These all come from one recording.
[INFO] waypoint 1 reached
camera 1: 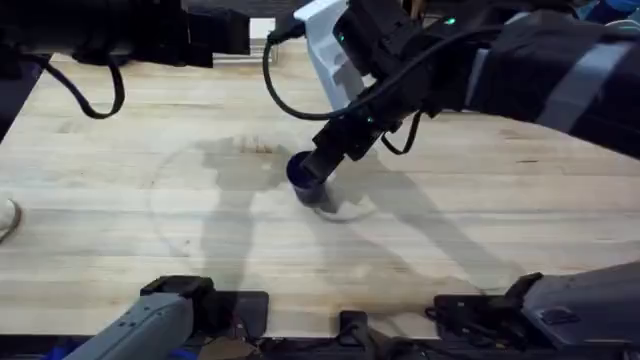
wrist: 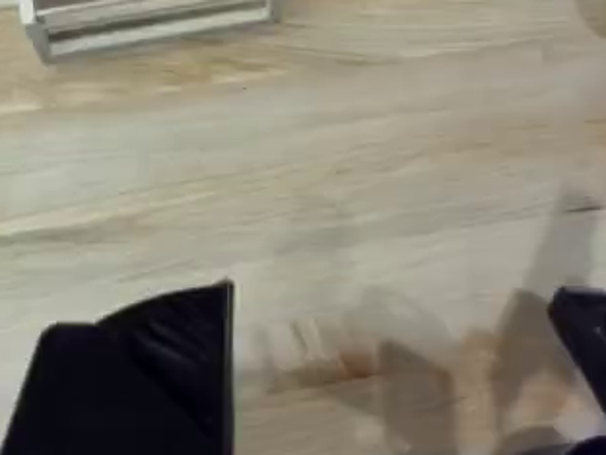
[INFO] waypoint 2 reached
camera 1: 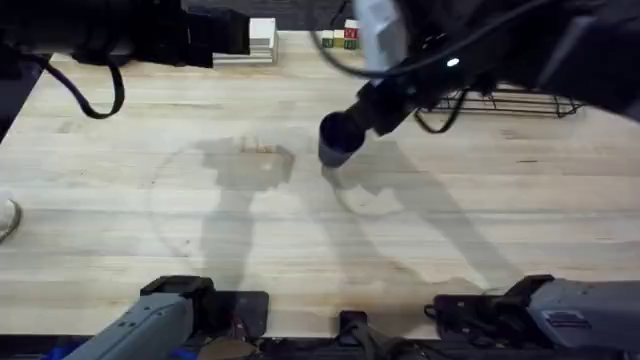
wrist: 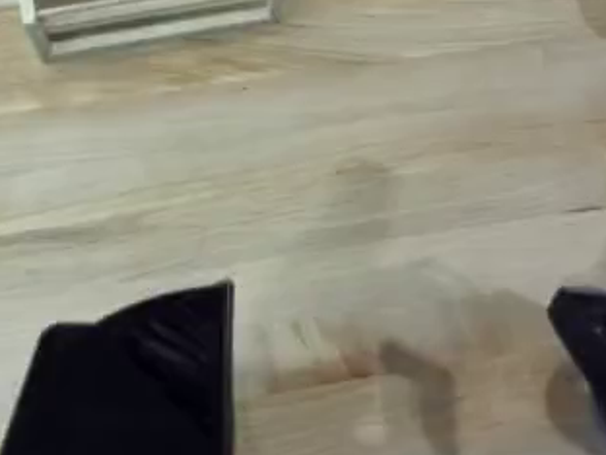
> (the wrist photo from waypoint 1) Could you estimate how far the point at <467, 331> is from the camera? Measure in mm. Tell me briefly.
495mm from the camera.
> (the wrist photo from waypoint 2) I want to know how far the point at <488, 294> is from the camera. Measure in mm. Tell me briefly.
It's about 504mm away.
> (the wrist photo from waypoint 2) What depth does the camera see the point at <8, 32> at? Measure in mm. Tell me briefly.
Maybe 524mm.
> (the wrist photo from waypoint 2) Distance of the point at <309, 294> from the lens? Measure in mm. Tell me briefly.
It's roughly 490mm from the lens.
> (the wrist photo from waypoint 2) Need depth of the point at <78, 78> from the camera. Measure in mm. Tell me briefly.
Estimated at 519mm.
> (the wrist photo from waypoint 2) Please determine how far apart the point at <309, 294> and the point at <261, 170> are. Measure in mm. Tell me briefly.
It's about 97mm.
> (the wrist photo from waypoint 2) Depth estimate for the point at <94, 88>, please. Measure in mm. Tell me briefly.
It's 517mm away.
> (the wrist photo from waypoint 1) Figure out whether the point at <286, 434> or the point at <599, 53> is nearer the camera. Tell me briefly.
Going with the point at <286, 434>.
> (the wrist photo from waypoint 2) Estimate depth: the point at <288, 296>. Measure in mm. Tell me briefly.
Around 489mm.
